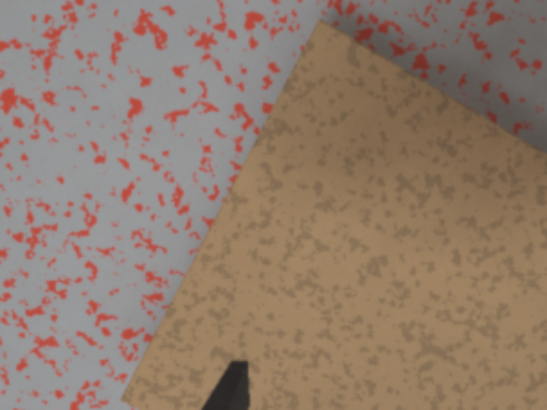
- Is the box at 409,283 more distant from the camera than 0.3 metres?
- nope
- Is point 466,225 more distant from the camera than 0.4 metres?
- nope
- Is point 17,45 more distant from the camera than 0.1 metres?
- yep
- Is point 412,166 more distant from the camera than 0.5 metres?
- nope
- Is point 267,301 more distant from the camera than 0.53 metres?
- nope
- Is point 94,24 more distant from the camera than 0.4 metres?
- nope
